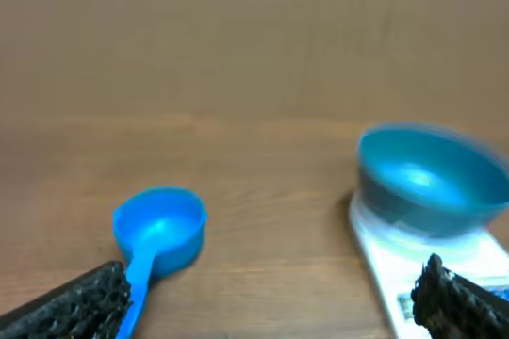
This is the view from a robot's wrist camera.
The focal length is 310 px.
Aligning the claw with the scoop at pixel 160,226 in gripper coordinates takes 5.3 inches left and 5.4 inches down.
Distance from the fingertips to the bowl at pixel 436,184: 14.7 inches.
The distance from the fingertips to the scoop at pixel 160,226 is 11.3 inches.
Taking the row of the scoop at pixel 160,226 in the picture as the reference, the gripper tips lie below it.
